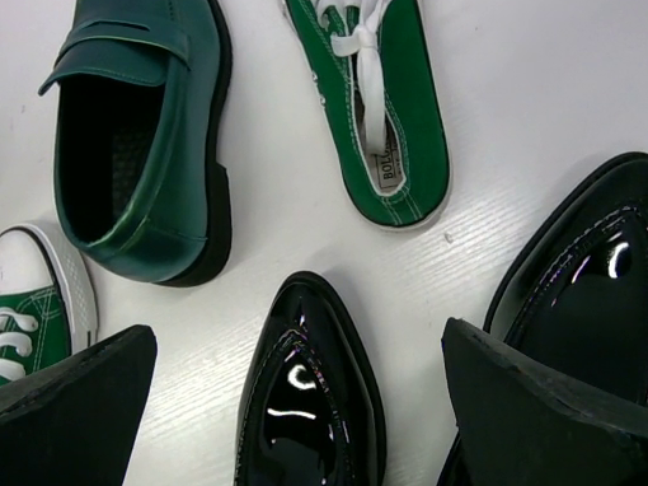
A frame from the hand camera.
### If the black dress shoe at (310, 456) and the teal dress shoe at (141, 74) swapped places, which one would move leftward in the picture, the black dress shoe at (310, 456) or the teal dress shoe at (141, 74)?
the black dress shoe

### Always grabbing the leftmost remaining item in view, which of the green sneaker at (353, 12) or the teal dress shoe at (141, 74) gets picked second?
the green sneaker

